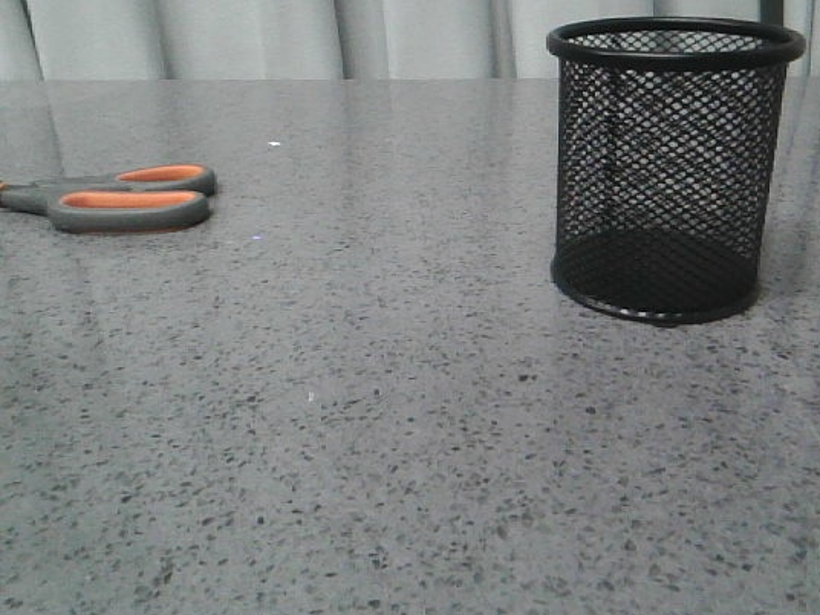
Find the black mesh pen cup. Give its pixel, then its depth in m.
(667, 159), 0.249 m
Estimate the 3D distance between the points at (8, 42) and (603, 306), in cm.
63.0
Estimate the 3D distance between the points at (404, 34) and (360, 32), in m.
0.07
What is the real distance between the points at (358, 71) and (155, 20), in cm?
18.1
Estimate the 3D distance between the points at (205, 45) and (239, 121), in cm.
7.5
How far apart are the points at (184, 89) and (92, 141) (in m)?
0.09
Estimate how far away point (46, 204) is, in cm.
36.7
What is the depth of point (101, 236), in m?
0.35
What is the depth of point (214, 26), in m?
0.69
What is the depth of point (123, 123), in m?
0.69
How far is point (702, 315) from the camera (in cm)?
27.0
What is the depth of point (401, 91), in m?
0.68
